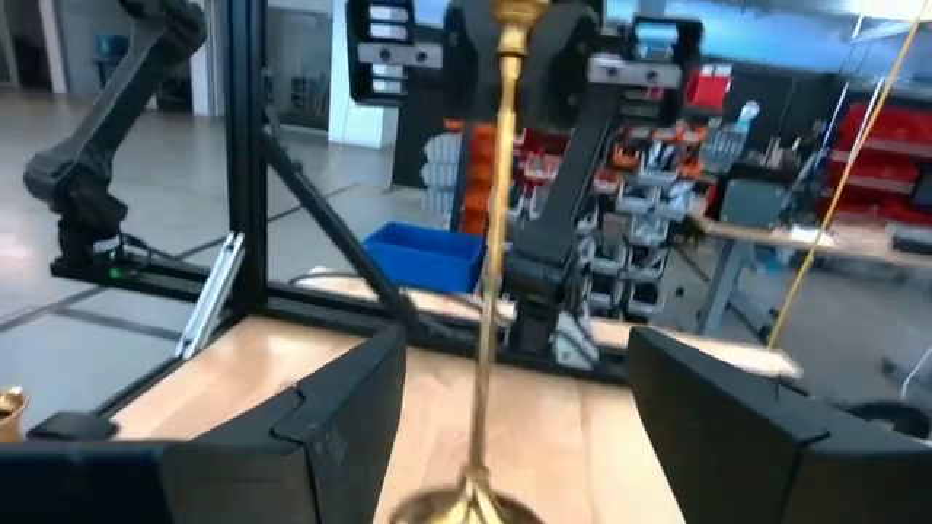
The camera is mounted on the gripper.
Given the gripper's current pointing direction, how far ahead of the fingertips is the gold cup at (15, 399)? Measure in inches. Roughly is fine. 3 in
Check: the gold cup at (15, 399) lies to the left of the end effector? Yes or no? Yes
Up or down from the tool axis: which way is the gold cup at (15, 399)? Down
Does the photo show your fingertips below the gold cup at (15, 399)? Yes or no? No
